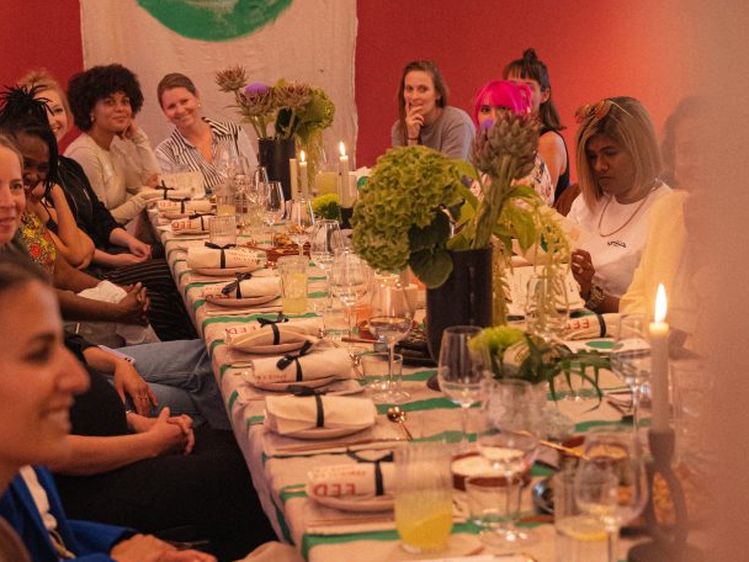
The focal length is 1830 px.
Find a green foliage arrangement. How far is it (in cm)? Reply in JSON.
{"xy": [444, 203], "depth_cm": 324.1}
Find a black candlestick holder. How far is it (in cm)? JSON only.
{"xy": [660, 534], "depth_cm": 248.5}
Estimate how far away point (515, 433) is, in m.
2.728
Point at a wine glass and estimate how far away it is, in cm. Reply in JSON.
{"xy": [611, 484], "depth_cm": 235.9}
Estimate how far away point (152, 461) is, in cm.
375.3
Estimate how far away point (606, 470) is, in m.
2.358
